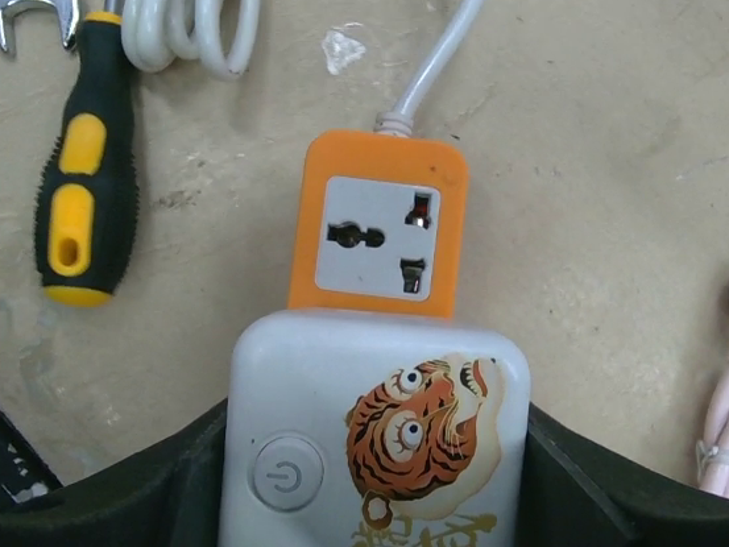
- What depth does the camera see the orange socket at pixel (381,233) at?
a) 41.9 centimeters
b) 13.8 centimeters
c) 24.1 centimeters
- b)
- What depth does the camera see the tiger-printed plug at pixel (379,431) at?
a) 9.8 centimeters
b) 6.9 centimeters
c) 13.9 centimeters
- a)
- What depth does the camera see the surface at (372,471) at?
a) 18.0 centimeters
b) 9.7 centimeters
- b)
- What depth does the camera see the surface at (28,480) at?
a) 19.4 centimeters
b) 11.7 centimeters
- a)
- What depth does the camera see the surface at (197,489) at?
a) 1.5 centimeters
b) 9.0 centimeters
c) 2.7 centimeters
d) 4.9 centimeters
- b)
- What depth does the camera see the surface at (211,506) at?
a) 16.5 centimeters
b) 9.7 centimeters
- b)
